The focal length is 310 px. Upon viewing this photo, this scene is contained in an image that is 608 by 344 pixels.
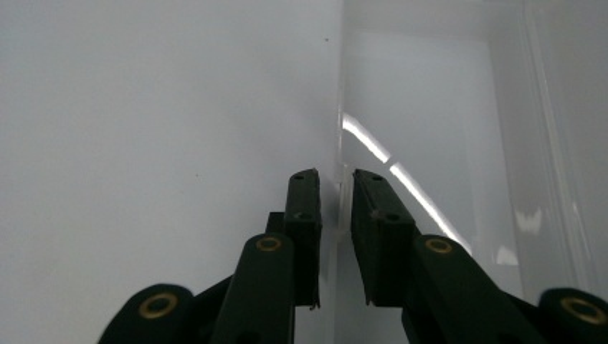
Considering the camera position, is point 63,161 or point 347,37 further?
point 347,37

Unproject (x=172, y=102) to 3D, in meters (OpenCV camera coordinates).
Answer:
(-0.055, -0.029, 0.132)

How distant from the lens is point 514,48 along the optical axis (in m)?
0.141

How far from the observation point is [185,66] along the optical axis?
138mm

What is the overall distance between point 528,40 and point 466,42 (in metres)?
0.027

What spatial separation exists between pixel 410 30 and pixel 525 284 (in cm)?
11.6

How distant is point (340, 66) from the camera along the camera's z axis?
0.139m

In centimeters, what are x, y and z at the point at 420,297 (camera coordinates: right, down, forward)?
(2.4, 2.6, 6.4)

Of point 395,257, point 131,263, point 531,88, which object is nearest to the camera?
point 395,257

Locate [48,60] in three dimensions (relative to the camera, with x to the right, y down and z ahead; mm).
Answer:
(-114, -50, 139)

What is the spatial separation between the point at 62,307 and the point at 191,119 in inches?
3.16

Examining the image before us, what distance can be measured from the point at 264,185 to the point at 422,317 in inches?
2.86

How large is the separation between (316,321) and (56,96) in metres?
0.140

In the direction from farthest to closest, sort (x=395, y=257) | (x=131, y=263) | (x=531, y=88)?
1. (x=531, y=88)
2. (x=131, y=263)
3. (x=395, y=257)

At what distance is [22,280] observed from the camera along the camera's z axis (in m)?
0.108

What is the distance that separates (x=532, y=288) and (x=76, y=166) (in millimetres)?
167

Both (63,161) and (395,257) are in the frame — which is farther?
(63,161)

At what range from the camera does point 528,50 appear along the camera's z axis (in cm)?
14.1

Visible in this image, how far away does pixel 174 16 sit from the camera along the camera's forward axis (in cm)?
14.8

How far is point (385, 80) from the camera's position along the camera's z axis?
13.9 cm

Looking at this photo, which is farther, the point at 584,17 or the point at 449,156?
the point at 584,17

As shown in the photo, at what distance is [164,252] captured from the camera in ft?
0.366

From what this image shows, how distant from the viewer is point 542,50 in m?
0.141
